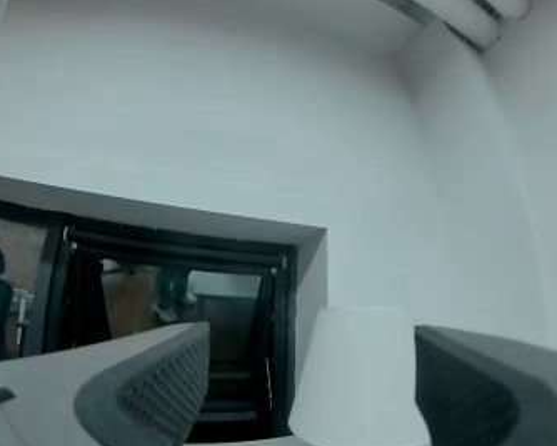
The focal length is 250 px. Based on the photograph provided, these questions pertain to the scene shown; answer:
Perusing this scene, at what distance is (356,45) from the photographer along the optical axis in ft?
3.966

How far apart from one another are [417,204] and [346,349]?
0.879 metres

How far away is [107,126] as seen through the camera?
67.2 centimetres

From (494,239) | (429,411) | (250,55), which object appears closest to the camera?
(429,411)

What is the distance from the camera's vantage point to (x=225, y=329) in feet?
4.981

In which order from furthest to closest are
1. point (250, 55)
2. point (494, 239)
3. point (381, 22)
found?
point (381, 22) > point (250, 55) > point (494, 239)

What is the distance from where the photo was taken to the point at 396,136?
3.418ft

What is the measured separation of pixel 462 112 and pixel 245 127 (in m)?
0.966

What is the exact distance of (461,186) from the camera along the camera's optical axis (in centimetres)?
89.0

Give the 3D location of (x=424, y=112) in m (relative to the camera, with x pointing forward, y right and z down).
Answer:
(1.112, 0.769, -0.583)

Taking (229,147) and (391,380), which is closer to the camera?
(391,380)

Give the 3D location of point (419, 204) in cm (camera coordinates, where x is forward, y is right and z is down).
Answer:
(95.2, 59.5, -7.2)

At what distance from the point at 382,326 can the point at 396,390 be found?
0.240ft

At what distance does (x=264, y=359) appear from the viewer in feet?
3.429

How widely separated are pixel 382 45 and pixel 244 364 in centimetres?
212.1

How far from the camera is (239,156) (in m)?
0.773

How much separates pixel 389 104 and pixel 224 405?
5.674ft

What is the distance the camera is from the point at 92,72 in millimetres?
704

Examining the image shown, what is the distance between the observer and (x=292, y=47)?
1.028m

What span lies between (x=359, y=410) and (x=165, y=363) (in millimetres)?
247

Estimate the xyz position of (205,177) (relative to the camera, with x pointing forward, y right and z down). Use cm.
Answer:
(72.1, -21.5, -13.1)

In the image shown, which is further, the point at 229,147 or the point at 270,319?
the point at 270,319

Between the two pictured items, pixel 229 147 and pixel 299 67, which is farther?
pixel 299 67
